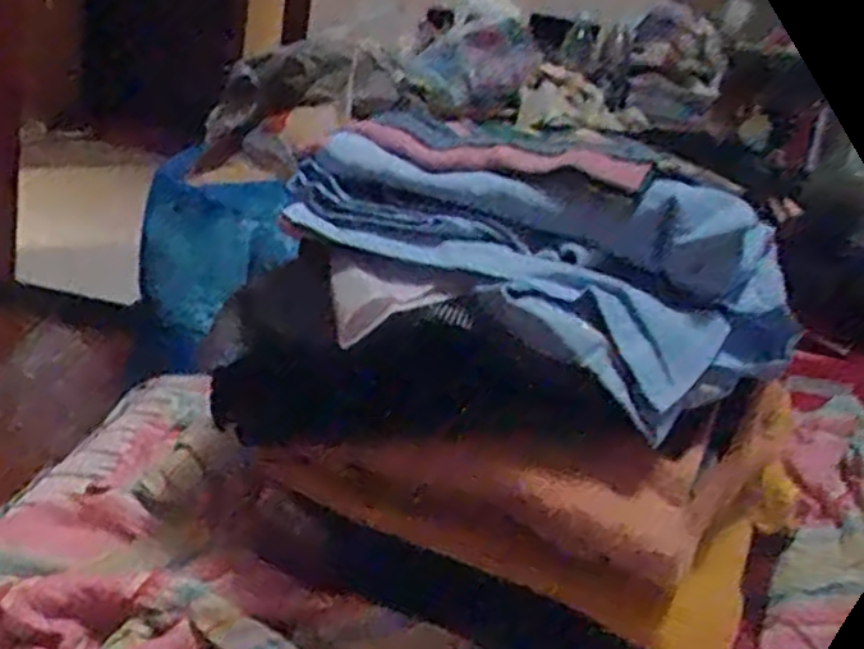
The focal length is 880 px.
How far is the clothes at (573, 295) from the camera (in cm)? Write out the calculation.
Edge pixels: (367, 120), (779, 373)
True size ≈ 28.7 cm
Apparent size = √((779 − 367)² + (373 − 120)²) = 483 px
Depth = focal length × true size / apparent size = 880 × 28.7 / 483 = 52.3 cm
